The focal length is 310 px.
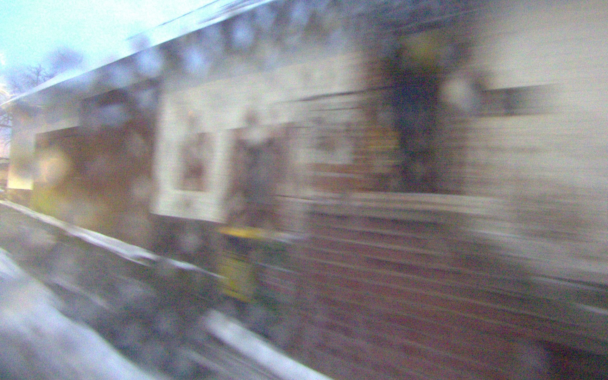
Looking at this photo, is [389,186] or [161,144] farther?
[161,144]

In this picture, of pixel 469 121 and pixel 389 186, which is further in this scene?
pixel 389 186

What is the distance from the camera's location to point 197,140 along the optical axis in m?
5.27

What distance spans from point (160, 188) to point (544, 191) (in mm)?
5697

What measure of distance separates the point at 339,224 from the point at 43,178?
10228 mm

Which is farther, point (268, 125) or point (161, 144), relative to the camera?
point (161, 144)

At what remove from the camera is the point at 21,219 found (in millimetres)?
7788

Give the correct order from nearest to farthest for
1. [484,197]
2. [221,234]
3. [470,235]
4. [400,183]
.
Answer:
1. [470,235]
2. [484,197]
3. [400,183]
4. [221,234]

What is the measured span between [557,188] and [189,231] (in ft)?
16.2

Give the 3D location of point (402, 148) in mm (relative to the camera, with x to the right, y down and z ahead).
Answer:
(1274, -628, 4096)

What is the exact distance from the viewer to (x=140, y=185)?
6.32m

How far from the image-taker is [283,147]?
14.1 feet

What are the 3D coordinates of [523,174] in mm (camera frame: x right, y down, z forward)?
(1989, -212, 2853)

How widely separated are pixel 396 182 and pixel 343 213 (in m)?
1.98

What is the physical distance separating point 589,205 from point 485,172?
2.64ft

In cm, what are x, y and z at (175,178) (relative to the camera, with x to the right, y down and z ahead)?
(-233, -34, 561)

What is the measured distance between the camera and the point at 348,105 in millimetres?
2459

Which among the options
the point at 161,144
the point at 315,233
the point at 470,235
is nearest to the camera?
the point at 470,235

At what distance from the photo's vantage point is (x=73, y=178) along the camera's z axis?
25.9 ft

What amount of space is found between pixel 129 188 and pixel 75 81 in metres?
2.75

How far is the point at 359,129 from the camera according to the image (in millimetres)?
3052

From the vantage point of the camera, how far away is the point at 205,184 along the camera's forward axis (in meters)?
5.10

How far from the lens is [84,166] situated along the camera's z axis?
7.61 m
